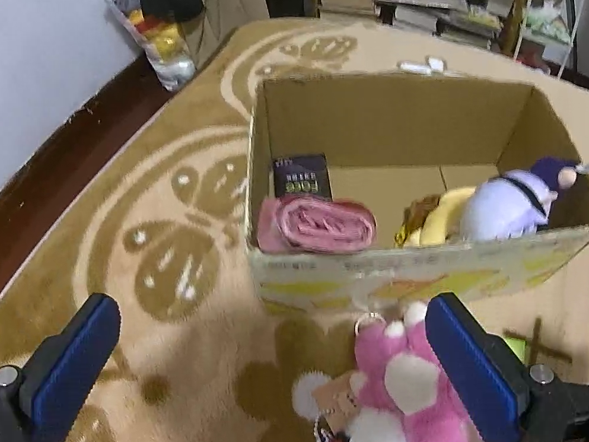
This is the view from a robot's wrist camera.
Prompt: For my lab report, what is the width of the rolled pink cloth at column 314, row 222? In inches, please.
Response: Approximately 1.0 inches.

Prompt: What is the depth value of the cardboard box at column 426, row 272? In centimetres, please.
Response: Approximately 20.3 centimetres.

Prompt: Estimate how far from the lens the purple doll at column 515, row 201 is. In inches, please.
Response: Approximately 7.4 inches.

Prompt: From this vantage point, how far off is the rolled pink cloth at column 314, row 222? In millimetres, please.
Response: Approximately 168 millimetres.

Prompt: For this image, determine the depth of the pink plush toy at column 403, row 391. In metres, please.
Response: Approximately 0.176 metres.

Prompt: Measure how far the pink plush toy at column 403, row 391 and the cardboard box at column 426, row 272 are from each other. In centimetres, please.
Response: Approximately 7.2 centimetres.

